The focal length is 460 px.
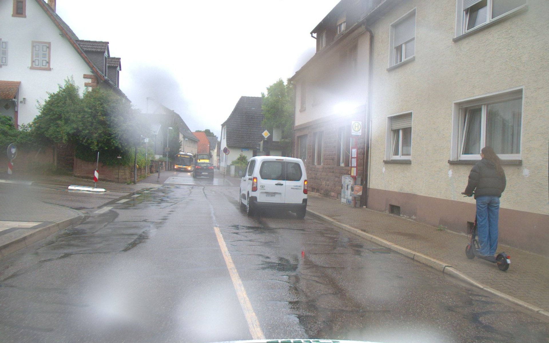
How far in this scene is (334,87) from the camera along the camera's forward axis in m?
21.3

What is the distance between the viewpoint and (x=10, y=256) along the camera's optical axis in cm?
749

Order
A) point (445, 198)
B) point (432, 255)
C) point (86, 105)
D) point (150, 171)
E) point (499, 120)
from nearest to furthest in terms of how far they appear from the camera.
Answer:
1. point (432, 255)
2. point (499, 120)
3. point (445, 198)
4. point (86, 105)
5. point (150, 171)

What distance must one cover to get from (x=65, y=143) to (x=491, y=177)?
22486 mm

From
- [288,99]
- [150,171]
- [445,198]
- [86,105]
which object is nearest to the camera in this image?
[445,198]

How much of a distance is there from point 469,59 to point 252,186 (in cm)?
672

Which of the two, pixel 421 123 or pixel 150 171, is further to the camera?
pixel 150 171

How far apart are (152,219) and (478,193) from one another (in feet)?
27.1

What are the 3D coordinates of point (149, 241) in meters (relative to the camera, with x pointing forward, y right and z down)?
(9.06, -2.55, 1.36)

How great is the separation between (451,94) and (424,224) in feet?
10.9

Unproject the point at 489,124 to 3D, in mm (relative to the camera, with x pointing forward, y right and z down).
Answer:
(10436, 4753, -957)

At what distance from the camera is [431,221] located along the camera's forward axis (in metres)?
12.3

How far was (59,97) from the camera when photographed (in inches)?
1024

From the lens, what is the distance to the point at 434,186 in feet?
40.1

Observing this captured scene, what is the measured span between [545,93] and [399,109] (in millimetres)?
6124

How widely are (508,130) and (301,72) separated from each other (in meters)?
16.8

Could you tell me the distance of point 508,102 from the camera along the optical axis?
10.2 metres

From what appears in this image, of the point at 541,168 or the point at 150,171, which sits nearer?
the point at 541,168

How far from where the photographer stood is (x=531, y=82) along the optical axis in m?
8.82

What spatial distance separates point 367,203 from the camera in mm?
16582

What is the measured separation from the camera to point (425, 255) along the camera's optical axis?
805 centimetres

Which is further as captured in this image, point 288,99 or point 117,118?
point 288,99

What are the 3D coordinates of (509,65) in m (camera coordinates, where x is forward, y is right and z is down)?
(9.45, 4.71, -2.02)
